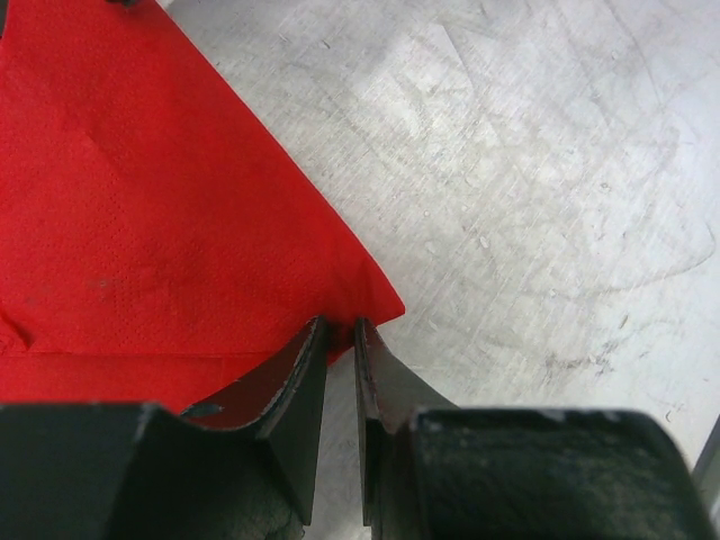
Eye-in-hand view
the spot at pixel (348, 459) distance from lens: 0.15 meters.
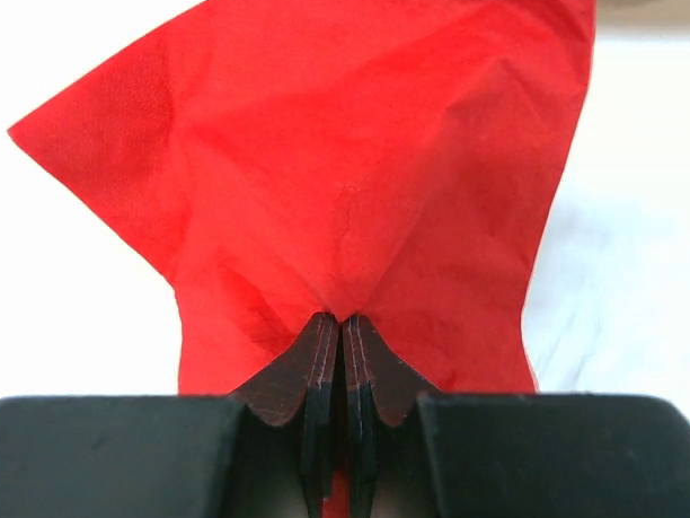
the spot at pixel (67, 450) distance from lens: 0.03 meters.
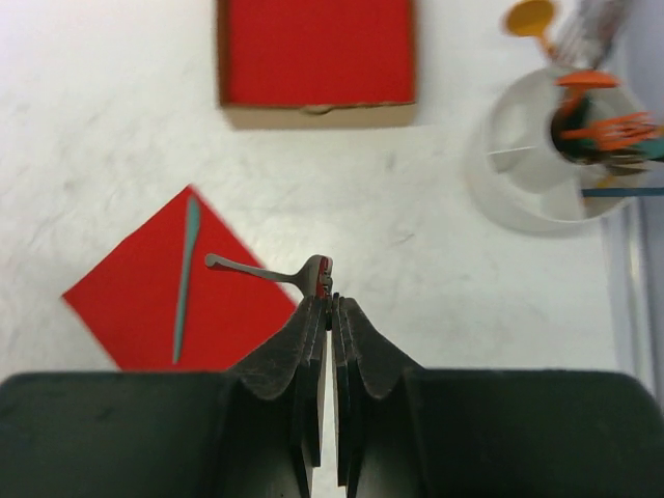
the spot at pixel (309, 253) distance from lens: 0.46 meters.
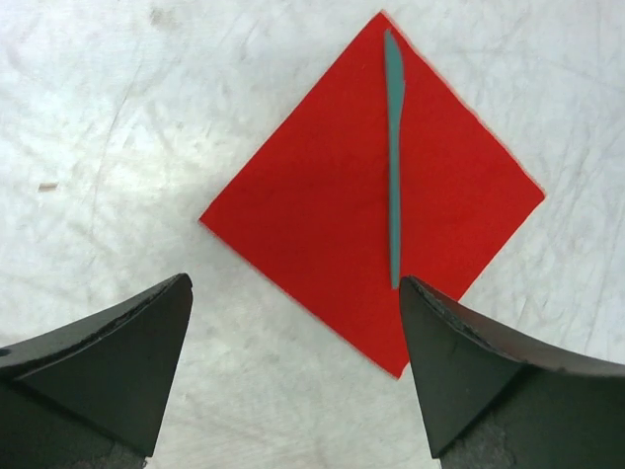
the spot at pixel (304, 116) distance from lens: 0.27 meters.
